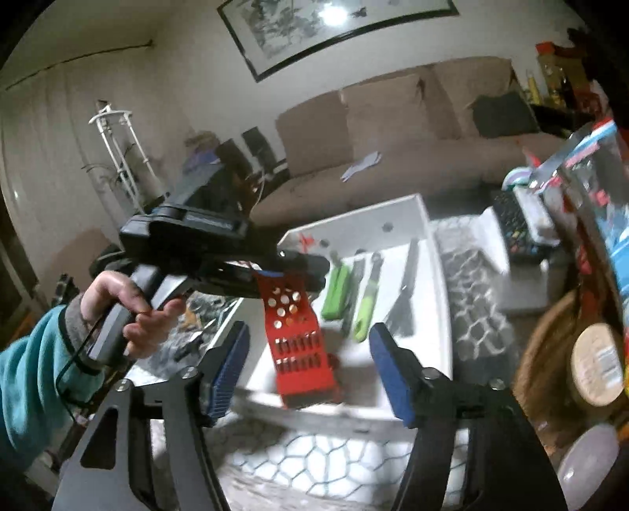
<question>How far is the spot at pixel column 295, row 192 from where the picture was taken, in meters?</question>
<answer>1.301 meters.</answer>
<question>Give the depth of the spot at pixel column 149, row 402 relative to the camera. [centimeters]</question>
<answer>The camera is 6.4 centimeters from the spot at pixel column 149, row 402.</answer>
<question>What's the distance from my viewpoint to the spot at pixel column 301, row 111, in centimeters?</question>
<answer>Approximately 146.6 centimeters.</answer>
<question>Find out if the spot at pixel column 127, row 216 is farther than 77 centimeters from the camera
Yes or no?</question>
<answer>yes</answer>
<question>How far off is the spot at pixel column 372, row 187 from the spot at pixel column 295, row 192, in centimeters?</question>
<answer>Roughly 46.9 centimeters.</answer>
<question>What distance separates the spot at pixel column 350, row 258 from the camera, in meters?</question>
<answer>Around 0.537 meters.</answer>
